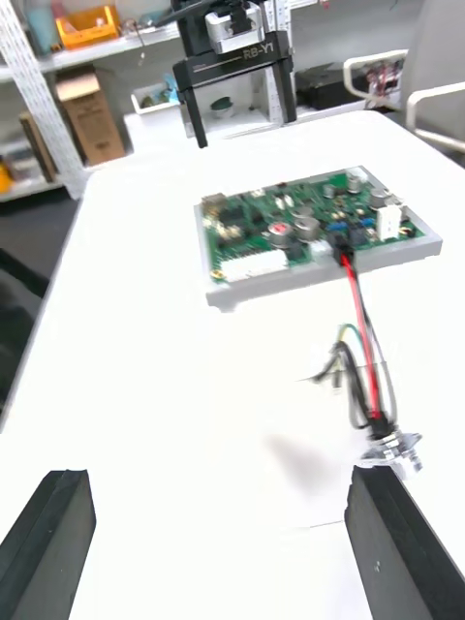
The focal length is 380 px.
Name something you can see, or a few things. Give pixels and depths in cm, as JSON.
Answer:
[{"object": "board", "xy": [311, 229], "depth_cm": 33.7}, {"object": "plug", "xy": [342, 254], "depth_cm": 31.1}]

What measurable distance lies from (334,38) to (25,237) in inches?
92.45

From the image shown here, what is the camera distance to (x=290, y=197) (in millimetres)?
410

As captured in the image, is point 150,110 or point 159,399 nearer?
point 159,399

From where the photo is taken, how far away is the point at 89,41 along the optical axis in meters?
2.117

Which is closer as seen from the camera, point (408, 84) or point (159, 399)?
point (159, 399)

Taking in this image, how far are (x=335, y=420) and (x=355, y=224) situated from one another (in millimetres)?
188

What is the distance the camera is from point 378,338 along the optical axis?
0.435m

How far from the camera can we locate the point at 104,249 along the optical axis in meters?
0.700

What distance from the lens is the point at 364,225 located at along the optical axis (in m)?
0.342

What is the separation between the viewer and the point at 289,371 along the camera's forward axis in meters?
0.422

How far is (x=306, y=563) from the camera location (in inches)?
11.28

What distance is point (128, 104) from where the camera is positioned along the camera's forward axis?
245.7 cm

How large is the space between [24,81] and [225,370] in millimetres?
2396

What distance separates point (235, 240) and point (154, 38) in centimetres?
231.2

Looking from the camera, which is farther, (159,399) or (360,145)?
(360,145)

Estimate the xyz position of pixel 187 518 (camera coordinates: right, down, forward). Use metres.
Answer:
(-0.036, 0.182, 0.326)

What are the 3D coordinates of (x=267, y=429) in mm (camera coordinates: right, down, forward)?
(38, 120, 375)
